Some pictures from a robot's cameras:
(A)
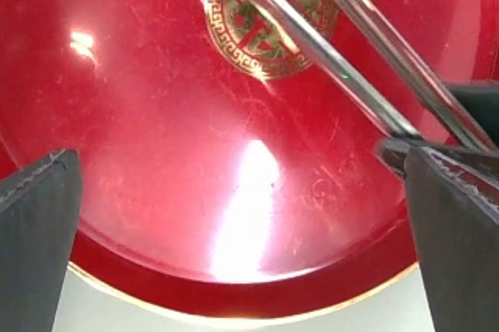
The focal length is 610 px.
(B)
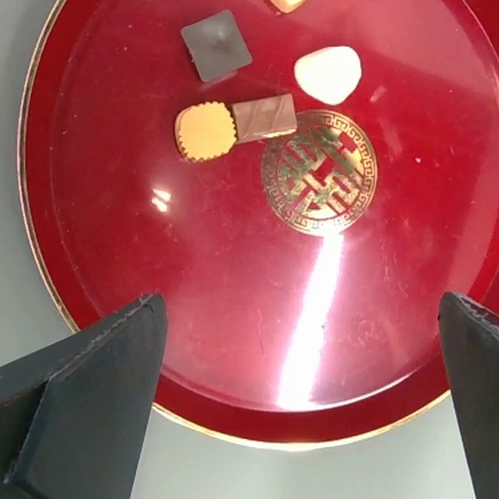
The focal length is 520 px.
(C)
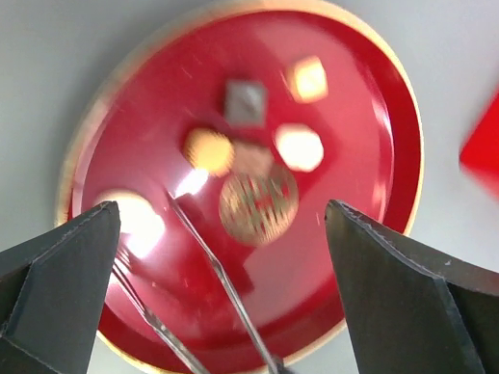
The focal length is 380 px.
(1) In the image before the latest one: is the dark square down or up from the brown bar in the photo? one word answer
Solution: Up.
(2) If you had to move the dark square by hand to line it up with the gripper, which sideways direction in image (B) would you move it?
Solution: Right.
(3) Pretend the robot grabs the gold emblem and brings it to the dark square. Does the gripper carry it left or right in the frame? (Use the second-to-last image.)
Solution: Left.
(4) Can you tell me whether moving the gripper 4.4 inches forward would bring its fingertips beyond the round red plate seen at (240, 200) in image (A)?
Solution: Yep.
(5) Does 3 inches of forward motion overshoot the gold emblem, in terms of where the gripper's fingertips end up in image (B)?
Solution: Nope.
